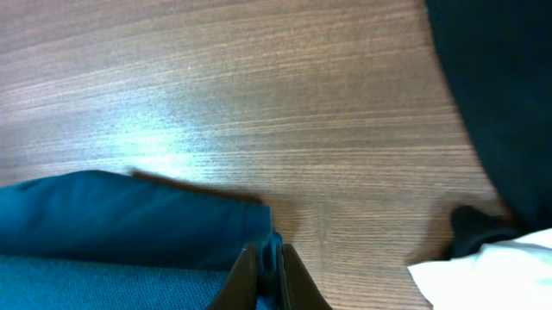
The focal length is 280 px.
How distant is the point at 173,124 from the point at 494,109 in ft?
0.83

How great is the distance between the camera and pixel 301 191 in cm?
22.9

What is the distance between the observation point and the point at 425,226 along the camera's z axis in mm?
203

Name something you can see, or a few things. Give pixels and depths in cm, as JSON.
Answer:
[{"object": "white garment", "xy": [492, 275], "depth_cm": 17.0}, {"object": "shirt", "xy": [104, 232], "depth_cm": 24.0}]

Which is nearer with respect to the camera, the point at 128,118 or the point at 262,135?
the point at 262,135

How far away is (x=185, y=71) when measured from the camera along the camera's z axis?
258mm

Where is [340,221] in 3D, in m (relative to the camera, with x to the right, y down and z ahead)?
(0.053, 0.053, 0.220)

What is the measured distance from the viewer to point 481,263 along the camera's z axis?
0.17 m

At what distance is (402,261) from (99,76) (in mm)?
328

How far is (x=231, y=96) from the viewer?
245 millimetres

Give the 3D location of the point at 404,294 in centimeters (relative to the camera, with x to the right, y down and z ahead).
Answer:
(9.8, 10.6, 20.8)

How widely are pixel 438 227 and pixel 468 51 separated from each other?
12.4cm

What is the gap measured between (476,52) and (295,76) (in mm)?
125

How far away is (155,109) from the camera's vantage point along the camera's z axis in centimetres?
26.7

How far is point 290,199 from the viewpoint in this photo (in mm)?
232

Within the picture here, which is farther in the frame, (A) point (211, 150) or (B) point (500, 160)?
(A) point (211, 150)

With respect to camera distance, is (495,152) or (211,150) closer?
(495,152)

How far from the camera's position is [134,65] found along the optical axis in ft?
0.90
